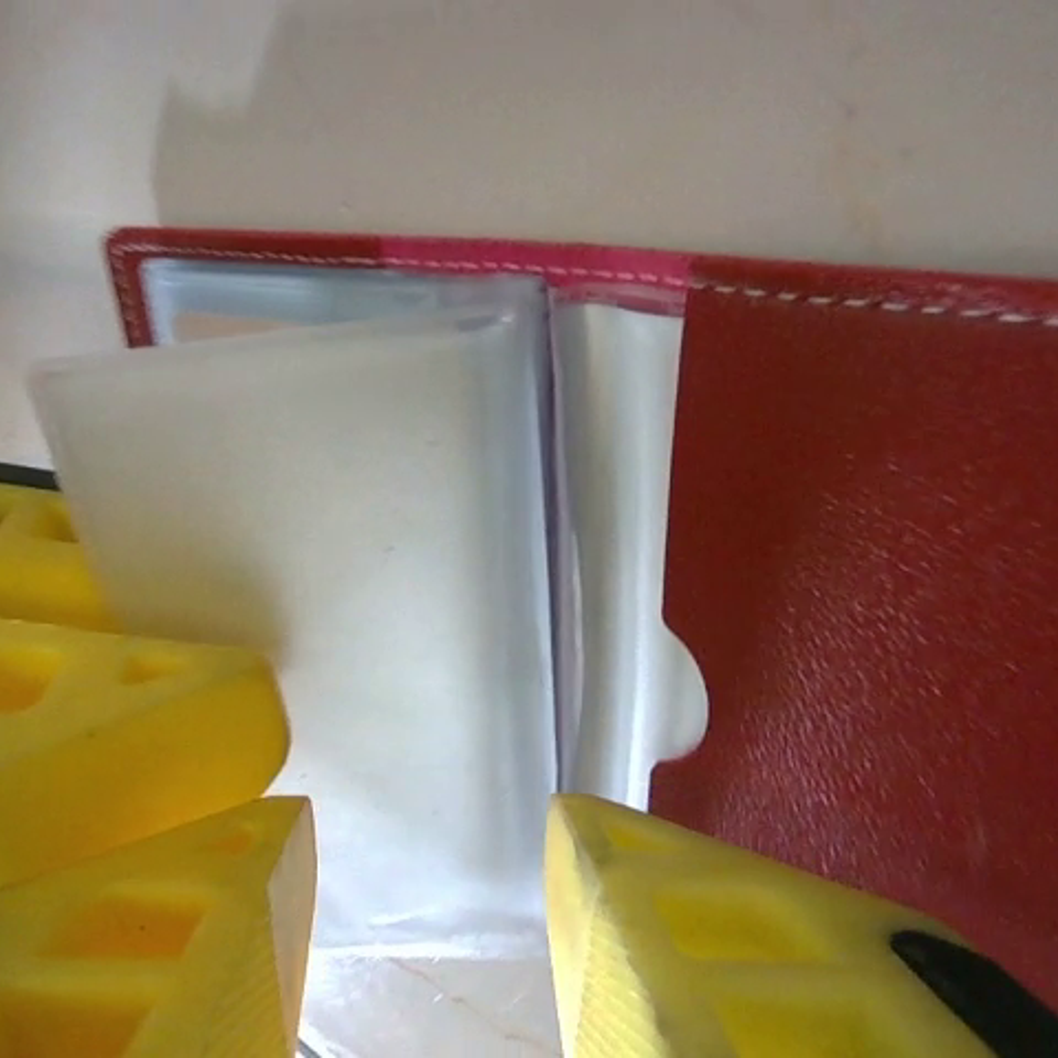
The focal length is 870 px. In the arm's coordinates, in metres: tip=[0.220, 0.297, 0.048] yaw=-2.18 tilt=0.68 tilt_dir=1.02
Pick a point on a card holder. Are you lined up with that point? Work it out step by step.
Card holder: pixel (887, 618)
Where the gripper would land if lowered straight down: (538, 733)
Offset right in the image ~ 0.032 m
Offset up in the image ~ 0.028 m
Image right, in the arm's axes = (cos(yaw), sin(yaw)) = (cos(-2.18), sin(-2.18)) = (-0.572, -0.820)
Image up, in the arm's axes = (-sin(yaw), cos(yaw)) = (0.820, -0.572)
Move = offset right * image right + offset up * image up = 0.032 * (-0.572, -0.820) + 0.028 * (0.820, -0.572) = (0.005, -0.042) m
Goal = tip + move = (0.220, 0.297) + (0.005, -0.042) = (0.225, 0.255) m
Length of the move = sqrt(0.005**2 + (-0.042)**2) = 0.042 m
Lined up (within 0.02 m)? 0.042 >= 0.02, so no
